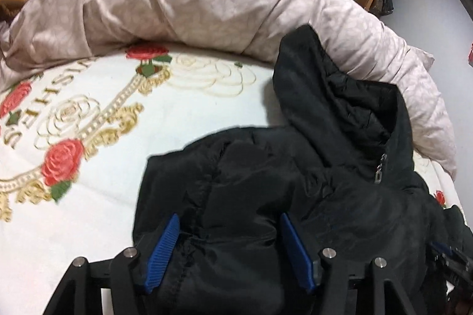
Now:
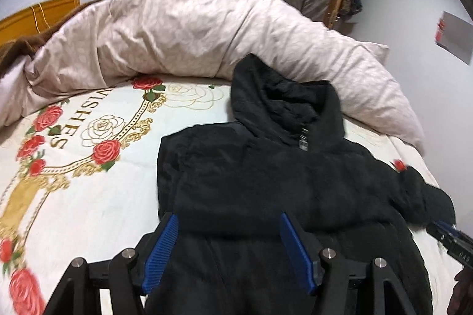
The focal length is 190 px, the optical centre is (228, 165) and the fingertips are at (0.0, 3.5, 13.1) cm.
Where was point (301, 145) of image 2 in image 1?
[377, 178]
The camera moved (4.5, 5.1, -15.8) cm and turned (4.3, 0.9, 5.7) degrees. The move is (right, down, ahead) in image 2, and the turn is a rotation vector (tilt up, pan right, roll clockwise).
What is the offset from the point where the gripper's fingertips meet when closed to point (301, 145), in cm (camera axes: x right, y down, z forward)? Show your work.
Match in image 1: (377, 178)
Lens distortion: too large to triangulate
Estimated depth ≈ 34.6 cm
Right of the camera ≈ 14.0 cm
Down from the camera ≈ -3.9 cm
From the fingertips = (right, down, depth) − fingertips = (14.0, -3.9, 34.6) − (0.0, 3.5, 13.1) = (14.0, -7.4, 21.5) cm
Between the fingers? no
